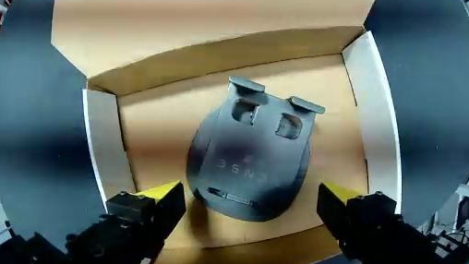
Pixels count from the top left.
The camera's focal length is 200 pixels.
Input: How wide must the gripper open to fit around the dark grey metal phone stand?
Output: Approx. 7.6 cm
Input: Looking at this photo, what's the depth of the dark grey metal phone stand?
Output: Approx. 11.2 cm
